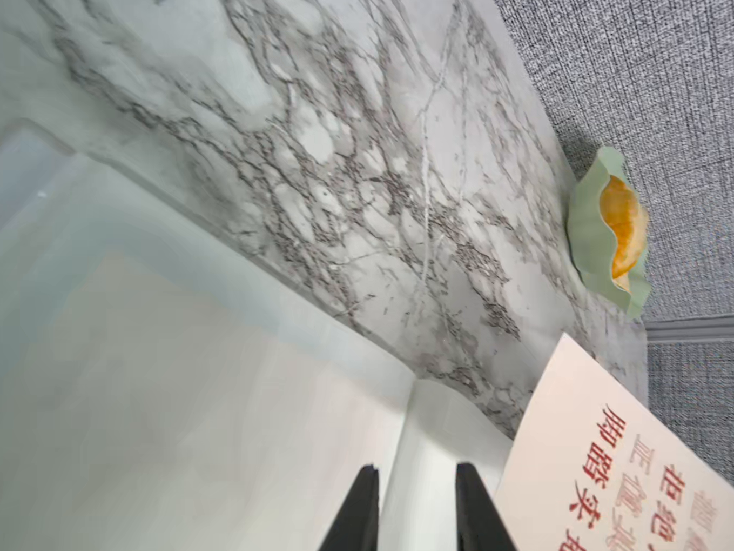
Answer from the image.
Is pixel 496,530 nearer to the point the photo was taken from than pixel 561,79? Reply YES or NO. YES
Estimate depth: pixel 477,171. ~32.3 centimetres
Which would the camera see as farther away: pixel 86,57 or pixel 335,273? Pixel 335,273
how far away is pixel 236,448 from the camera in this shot ~14.5 centimetres
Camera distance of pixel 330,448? ~17.1 centimetres
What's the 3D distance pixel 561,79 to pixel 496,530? ~55.7 centimetres
